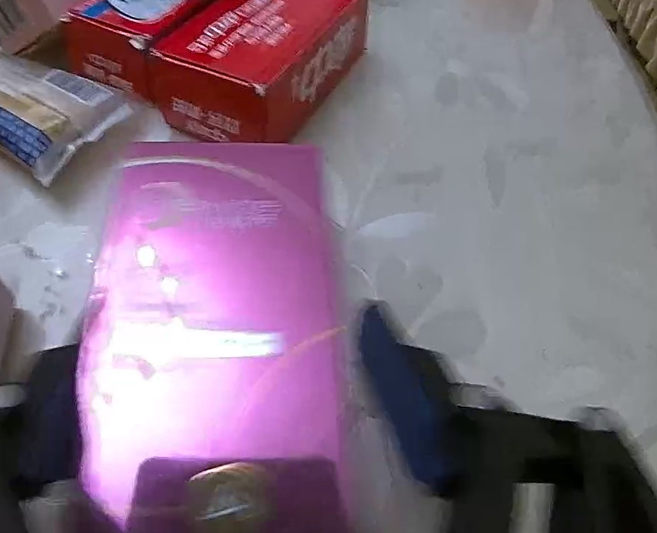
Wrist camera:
[request] What is the distance between the camera and the point at 321,281? Report lengths in millimeters. No need to be exact. Leave out the unit.
[reply] 109
[request] Give me the depth of the point at 218,81. Report lengths in millimeters. No need to be exact. Leave out the unit.
[reply] 132
[request] quick q: the point at 555,160 under 470 mm from the cam?
[reply] Yes
[request] Is the gap between the camera and the point at 548,281 smaller than 200 mm?
[reply] Yes
[request] Estimate the camera's range to the point at 161,129. Report lengths in millimeters. No need to be exact. Leave out the unit.
[reply] 161
[request] As seen in the photo, which lies farther from the camera: the point at 123,101 or the point at 219,314?
[reply] point at 123,101
